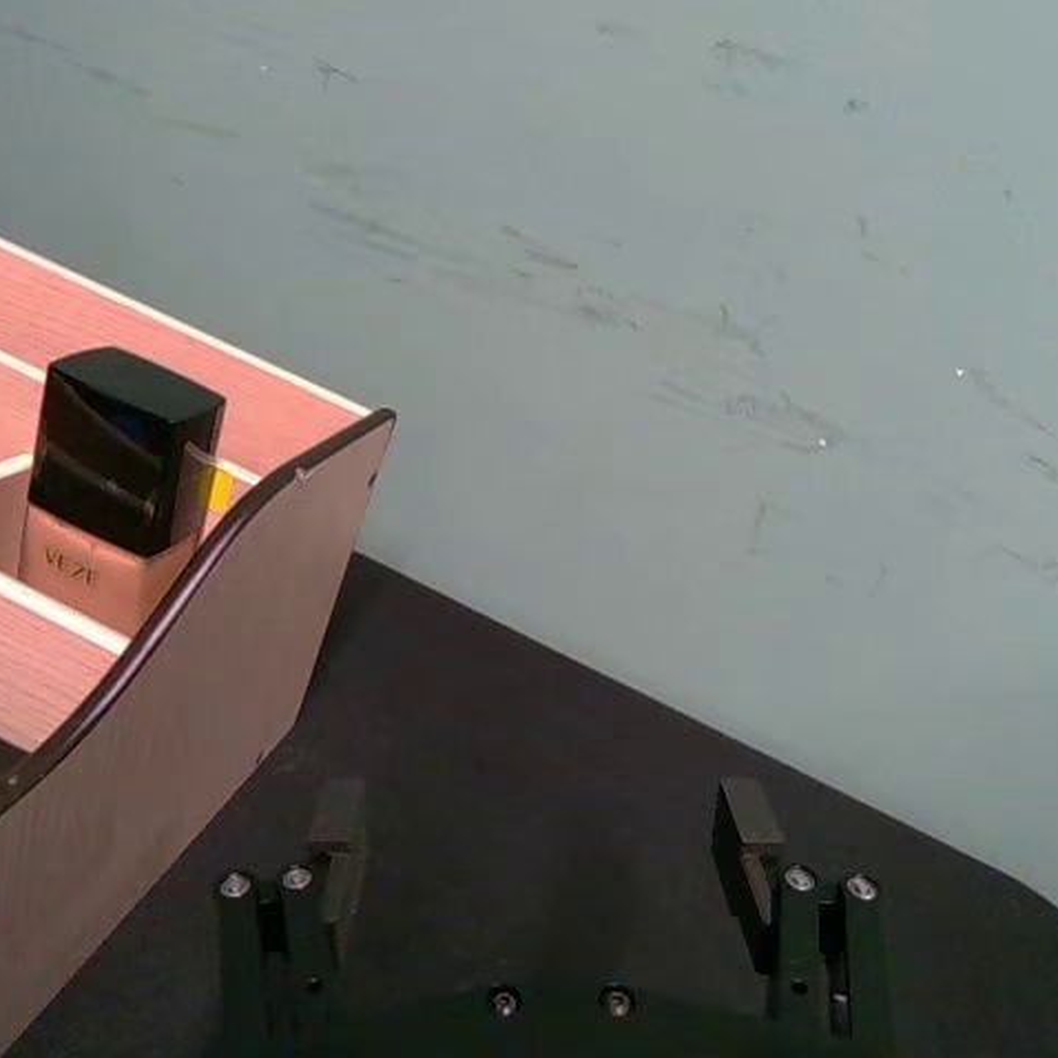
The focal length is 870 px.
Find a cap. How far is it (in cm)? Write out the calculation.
Pixel: (125, 443)
Edge pixels: (108, 541), (141, 356)
Span in pixels = √((141 − 108)² + (541 − 356)²) = 188 px
True span ≈ 4.9 cm
Depth = focal length × true span / span in pixels = 870 × 4.9 / 188 = 22.7 cm
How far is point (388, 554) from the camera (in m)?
0.509
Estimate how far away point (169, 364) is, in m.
0.294
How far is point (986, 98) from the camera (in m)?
0.352
